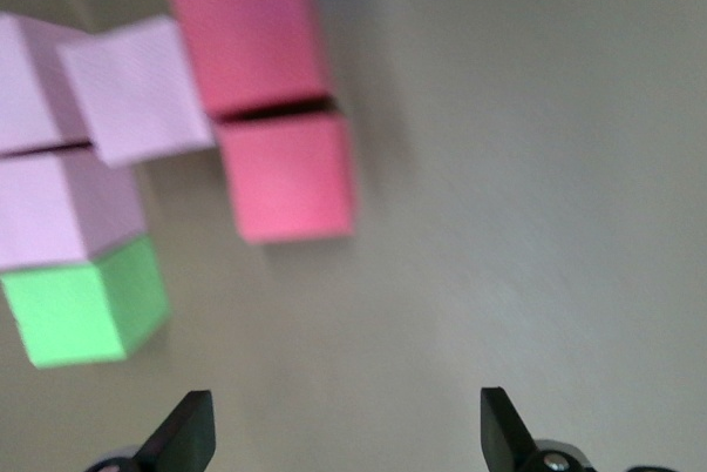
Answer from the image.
Tell me which way, left or right, the TCP should go for the pale pink block @ x=131, y=74.
(1) right
(2) left
(2) left
Which direction, up or down in its own view, must the hand go to point right at the pale pink block @ x=131, y=74?
(1) up
(2) down
(1) up
Distance from the jaw tips to the purple block @ x=40, y=115 along the approach axis?
(1) 4.8 cm
(2) 8.0 cm
(2) 8.0 cm
Is the green block @ x=82, y=314 located at the right of the gripper, in this picture?
(1) No
(2) Yes
(1) No
lateral offset of the purple block @ x=40, y=115 from the gripper fingers?
(1) 16.1 cm right
(2) 16.1 cm left
(2) 16.1 cm left
What forward advance puts the fingertips level with the green block @ x=82, y=314?
(1) 10.7 cm
(2) 3.9 cm
(3) 6.5 cm
(4) 2.4 cm
(1) 10.7 cm
